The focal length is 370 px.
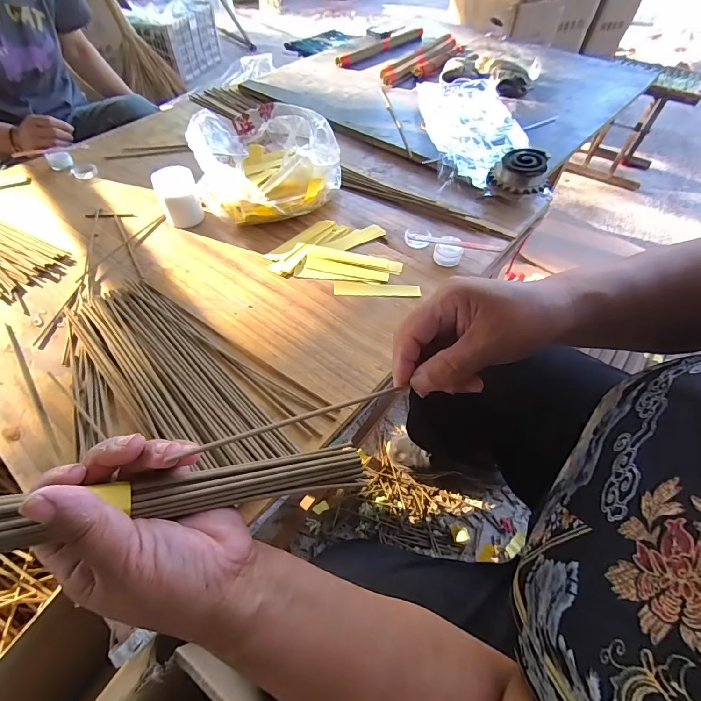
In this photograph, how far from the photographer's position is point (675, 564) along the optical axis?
157 millimetres

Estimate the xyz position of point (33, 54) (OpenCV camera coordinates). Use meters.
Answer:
(-0.699, -0.649, 0.784)

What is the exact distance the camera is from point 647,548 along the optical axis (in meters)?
0.171

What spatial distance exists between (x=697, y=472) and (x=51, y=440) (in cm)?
48.3

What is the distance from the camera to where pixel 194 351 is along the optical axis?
1.323ft

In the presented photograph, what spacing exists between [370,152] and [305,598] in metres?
0.699

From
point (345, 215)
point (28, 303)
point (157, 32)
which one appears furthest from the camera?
point (157, 32)

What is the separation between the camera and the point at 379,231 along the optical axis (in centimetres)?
54.7

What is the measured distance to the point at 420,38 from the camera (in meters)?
0.982

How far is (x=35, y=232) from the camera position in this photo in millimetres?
527

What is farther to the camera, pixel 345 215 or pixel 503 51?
pixel 503 51

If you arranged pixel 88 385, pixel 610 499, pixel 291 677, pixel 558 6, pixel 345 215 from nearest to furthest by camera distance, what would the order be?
pixel 291 677
pixel 610 499
pixel 88 385
pixel 345 215
pixel 558 6

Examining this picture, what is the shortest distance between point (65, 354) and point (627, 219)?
1594 mm

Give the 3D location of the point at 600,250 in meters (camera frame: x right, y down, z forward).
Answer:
(0.731, -0.292, 1.127)

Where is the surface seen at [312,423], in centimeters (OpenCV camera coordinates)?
(-4.0, 7.4, 36.5)

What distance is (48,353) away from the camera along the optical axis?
0.400 meters

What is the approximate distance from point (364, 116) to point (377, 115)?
2.6 cm

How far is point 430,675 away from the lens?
209 mm

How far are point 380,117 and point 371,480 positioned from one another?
0.718 meters

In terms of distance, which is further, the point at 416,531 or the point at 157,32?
the point at 157,32

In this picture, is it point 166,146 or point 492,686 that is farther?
point 166,146

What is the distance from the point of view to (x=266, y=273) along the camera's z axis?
49.1 centimetres

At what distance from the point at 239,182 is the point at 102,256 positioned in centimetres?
22.0
